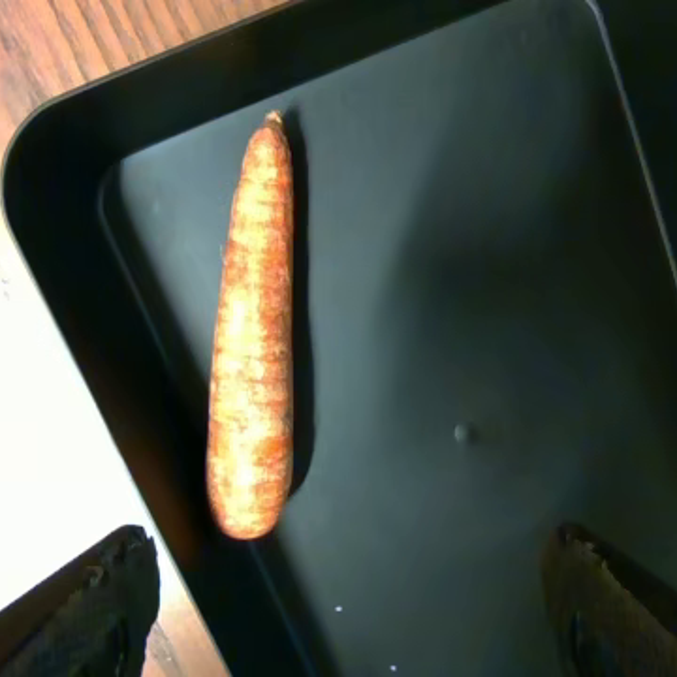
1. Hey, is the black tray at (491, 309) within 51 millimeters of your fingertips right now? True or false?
false
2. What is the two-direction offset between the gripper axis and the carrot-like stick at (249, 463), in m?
0.027 left; 0.042 down
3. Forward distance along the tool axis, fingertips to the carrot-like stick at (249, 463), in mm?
77
